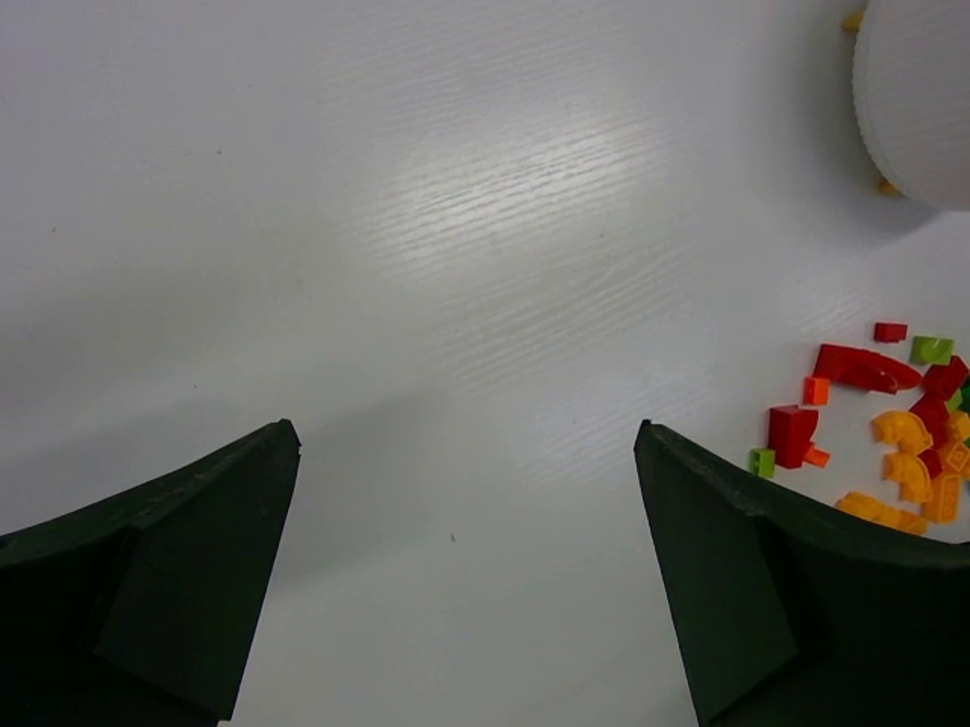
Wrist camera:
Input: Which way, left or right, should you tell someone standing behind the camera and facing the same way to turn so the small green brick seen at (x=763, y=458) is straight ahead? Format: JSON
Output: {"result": "right"}
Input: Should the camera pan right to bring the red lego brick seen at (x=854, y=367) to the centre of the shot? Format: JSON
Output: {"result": "yes"}
